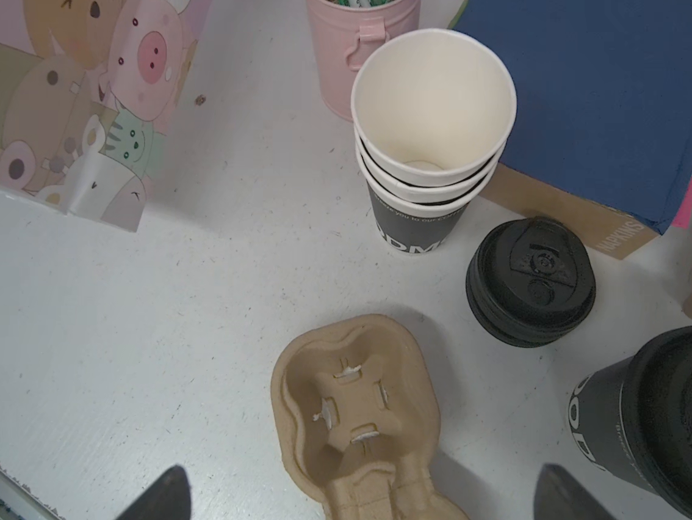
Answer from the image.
lateral correction for the carrier at pixel column 359, row 434: right
fingertip distance (the spare lids at pixel column 528, row 283): 23.5 cm
